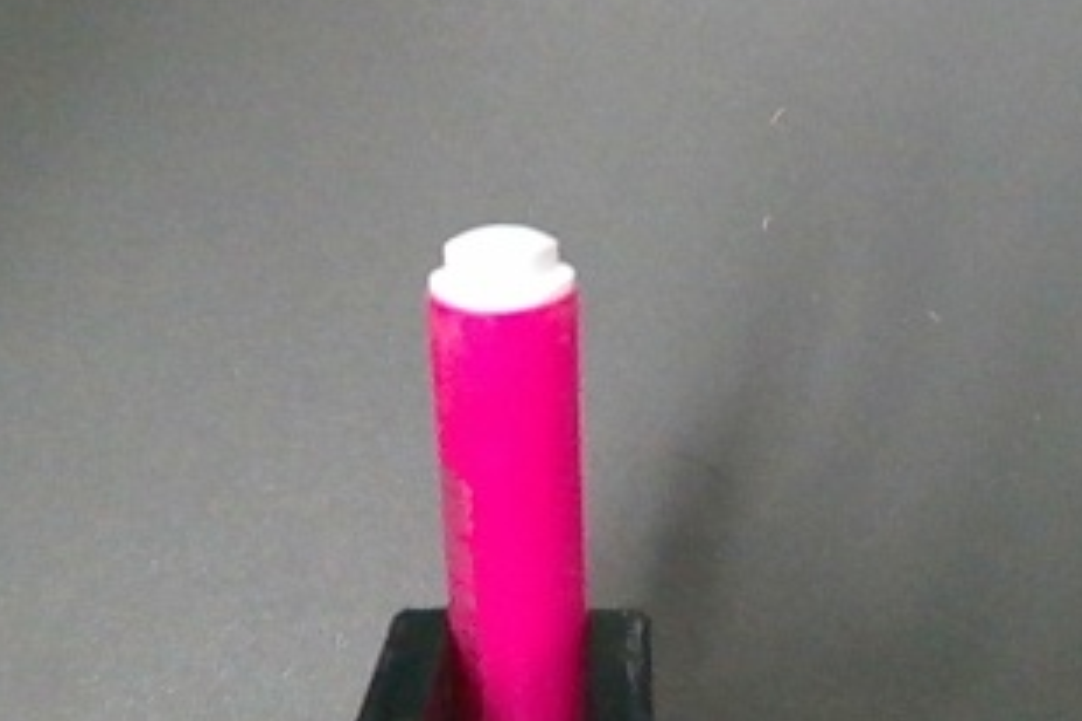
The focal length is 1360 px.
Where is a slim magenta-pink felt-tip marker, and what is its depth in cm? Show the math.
Location: (509, 610)
Opposite edges: (453, 647), (582, 644)
Apparent size = sqrt((582 - 453)^2 + (647 - 644)^2) = 129 px
Physical size: about 1.4 cm
Distance from the camera = focal length * physical size / apparent size = 1360 * 1.4 / 129 = 14.8 cm
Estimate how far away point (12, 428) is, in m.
0.292
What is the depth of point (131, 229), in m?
0.298
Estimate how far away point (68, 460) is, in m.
0.293
